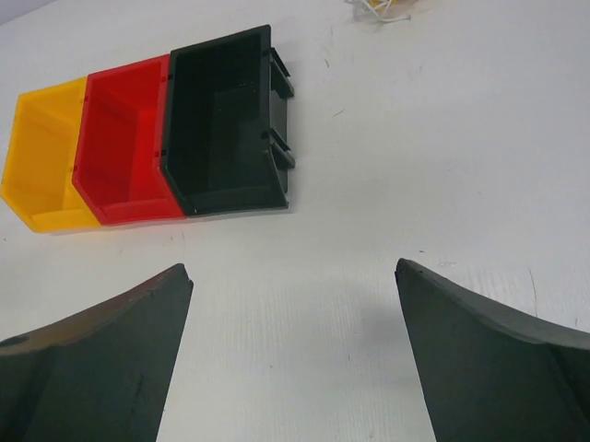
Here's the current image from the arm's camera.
end effector advance needed to reach the black bin at (226, 152) - 25.4 centimetres
the red bin at (117, 177) forward separation from the jaw tips along the approach axis - 24.9 centimetres
lateral correction for the red bin at (117, 177) - Left 22.2 centimetres
